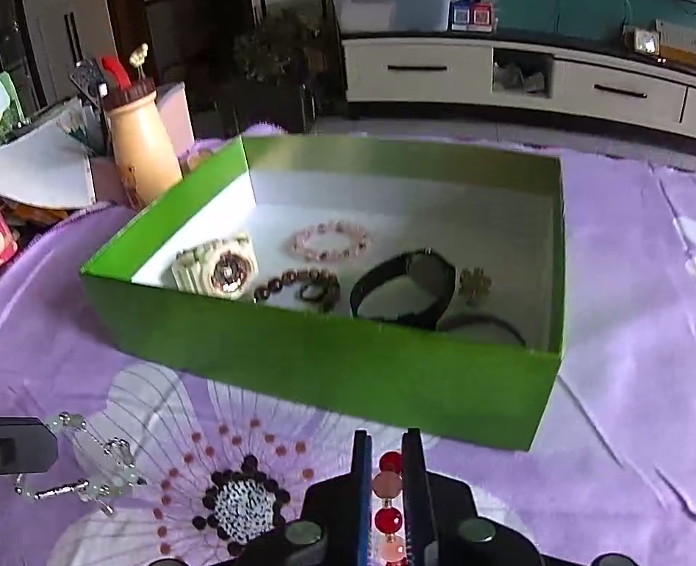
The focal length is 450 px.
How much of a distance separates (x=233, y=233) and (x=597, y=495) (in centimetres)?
34.4

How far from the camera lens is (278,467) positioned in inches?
8.42

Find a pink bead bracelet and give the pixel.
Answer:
(330, 241)

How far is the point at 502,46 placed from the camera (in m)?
1.512

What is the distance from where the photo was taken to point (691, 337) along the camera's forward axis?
0.794ft

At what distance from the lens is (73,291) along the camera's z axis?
364mm

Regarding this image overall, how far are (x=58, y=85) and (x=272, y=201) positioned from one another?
3.001m

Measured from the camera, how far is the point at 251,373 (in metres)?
0.240

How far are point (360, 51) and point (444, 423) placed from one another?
1.765 metres

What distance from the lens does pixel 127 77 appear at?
41.3cm

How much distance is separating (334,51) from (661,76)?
4.474 ft

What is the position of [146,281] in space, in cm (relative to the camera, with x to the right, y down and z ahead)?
(-14.8, -0.3, 30.9)

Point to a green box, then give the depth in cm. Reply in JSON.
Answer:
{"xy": [323, 372], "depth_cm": 21.4}

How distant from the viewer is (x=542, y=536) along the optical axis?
16.7cm

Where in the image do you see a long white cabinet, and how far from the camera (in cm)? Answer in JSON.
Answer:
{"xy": [558, 83], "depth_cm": 153.4}

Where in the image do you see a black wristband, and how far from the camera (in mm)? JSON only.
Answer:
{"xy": [407, 287], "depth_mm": 309}

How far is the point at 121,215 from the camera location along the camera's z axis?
47.3 cm

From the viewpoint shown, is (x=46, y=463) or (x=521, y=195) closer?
(x=46, y=463)

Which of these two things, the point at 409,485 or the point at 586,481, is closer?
the point at 409,485

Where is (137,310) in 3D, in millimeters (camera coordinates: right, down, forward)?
(-124, 14, 245)

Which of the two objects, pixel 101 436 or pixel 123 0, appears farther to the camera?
pixel 123 0

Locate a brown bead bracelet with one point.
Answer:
(295, 287)

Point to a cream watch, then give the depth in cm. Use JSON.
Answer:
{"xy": [214, 272], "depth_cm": 30.2}
